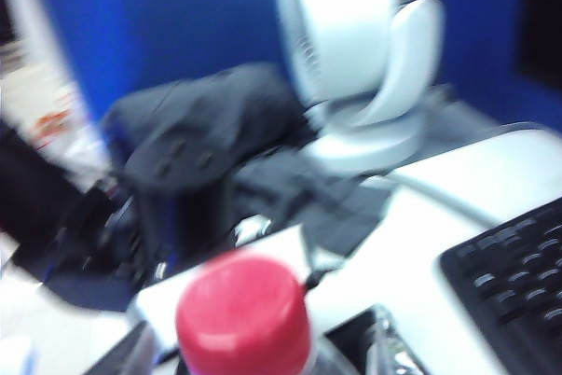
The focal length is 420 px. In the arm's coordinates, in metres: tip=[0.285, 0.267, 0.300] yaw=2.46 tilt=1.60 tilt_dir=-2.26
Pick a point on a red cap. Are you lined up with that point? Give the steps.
Red cap: at (243, 328)
Where the gripper would land, going straight down: (266, 334)
Offset right in the picture ≈ -0.005 m
Offset up in the picture ≈ 0.002 m
Picture right, in the arm's axes = (cos(yaw), sin(yaw)) = (cos(2.46), sin(2.46)) = (-0.777, 0.630)
Picture up, in the arm's axes = (-sin(yaw), cos(yaw)) = (-0.630, -0.777)
Move = offset right * picture right + offset up * picture up = -0.005 * (-0.777, 0.630) + 0.002 * (-0.630, -0.777) = (0.003, -0.005) m
Target = tip + move = (0.285, 0.267) + (0.003, -0.005) = (0.288, 0.262) m
Distance to move = sqrt(0.003^2 + (-0.005)^2) = 0.006 m
Lined up (within 0.02 m)? 0.006 < 0.02, so yes
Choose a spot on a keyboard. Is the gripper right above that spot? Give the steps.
Keyboard: at (523, 277)
Where the gripper would land, going straight down: (266, 334)
Offset right in the picture ≈ 0.152 m
Offset up in the picture ≈ 0.181 m
Picture right, in the arm's axes = (cos(yaw), sin(yaw)) = (cos(2.46), sin(2.46)) = (-0.777, 0.630)
Picture up, in the arm's axes = (-sin(yaw), cos(yaw)) = (-0.630, -0.777)
Move = offset right * picture right + offset up * picture up = 0.152 * (-0.777, 0.630) + 0.181 * (-0.630, -0.777) = (-0.232, -0.045) m
Target = tip + move = (0.285, 0.267) + (-0.232, -0.045) = (0.053, 0.222) m
Distance to move = sqrt((-0.232)^2 + (-0.045)^2) = 0.236 m
Lined up (within 0.02 m)? 0.236 >= 0.02, so no
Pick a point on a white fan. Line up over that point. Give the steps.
White fan: at (361, 20)
Where the gripper would land, going straight down: (266, 334)
Offset right in the picture ≈ 0.063 m
Offset up in the picture ≈ 0.432 m
Picture right, in the arm's axes = (cos(yaw), sin(yaw)) = (cos(2.46), sin(2.46)) = (-0.777, 0.630)
Picture up, in the arm's axes = (-sin(yaw), cos(yaw)) = (-0.630, -0.777)
Move = offset right * picture right + offset up * picture up = 0.063 * (-0.777, 0.630) + 0.432 * (-0.630, -0.777) = (-0.321, -0.296) m
Target = tip + move = (0.285, 0.267) + (-0.321, -0.296) = (-0.036, -0.029) m
Distance to move = sqrt((-0.321)^2 + (-0.296)^2) = 0.437 m
Lined up before the move (within 0.02 m)? 0.437 >= 0.02, so no
